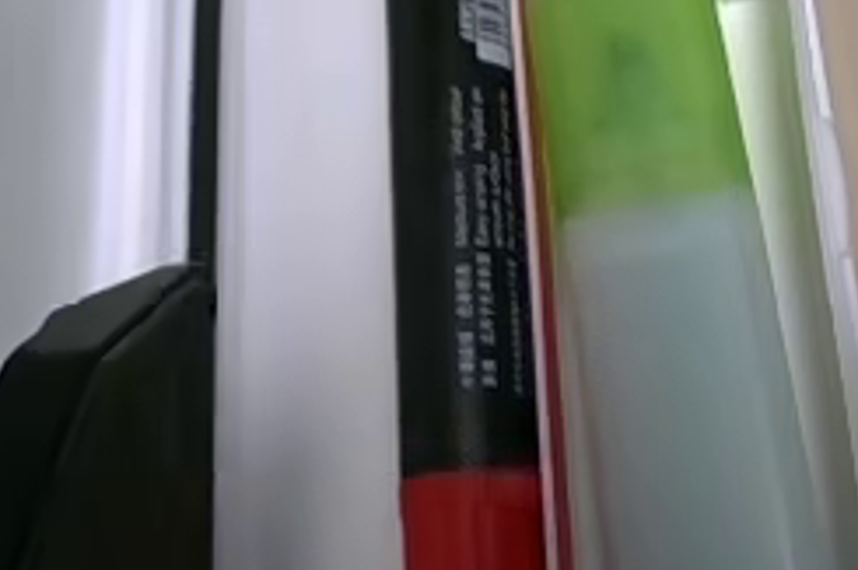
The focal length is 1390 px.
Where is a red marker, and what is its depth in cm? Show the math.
Position in the image: (467, 319)
Endpoints: (397, 298), (527, 292)
Size in pixels = √((527 − 397)² + (298 − 292)²) = 130 px
Actual size ≈ 1.6 cm
Distance = focal length × actual size / size in pixels = 1390 × 1.6 / 130 = 17.1 cm
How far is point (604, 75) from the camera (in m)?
0.179
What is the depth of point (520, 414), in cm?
16.7
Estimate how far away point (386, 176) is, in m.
0.190
